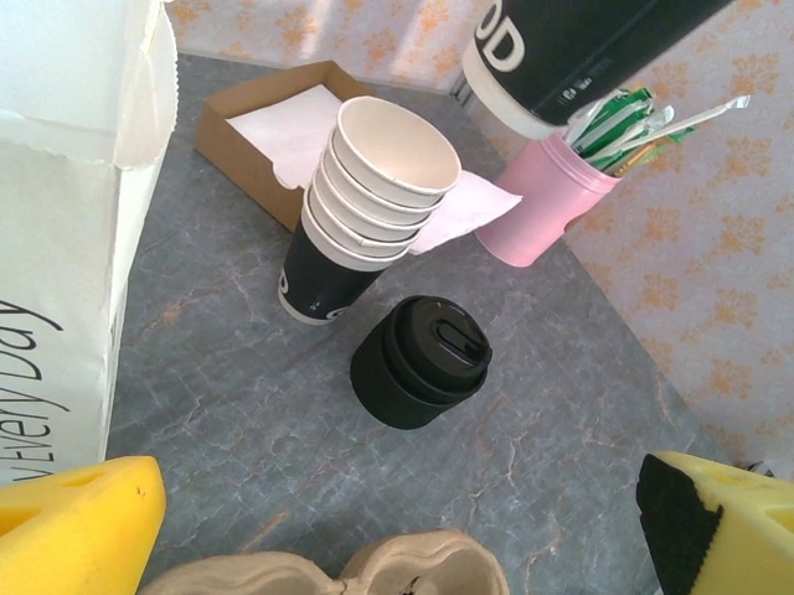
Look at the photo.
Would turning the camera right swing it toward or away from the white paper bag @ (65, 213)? away from
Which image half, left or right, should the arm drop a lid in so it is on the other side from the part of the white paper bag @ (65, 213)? right
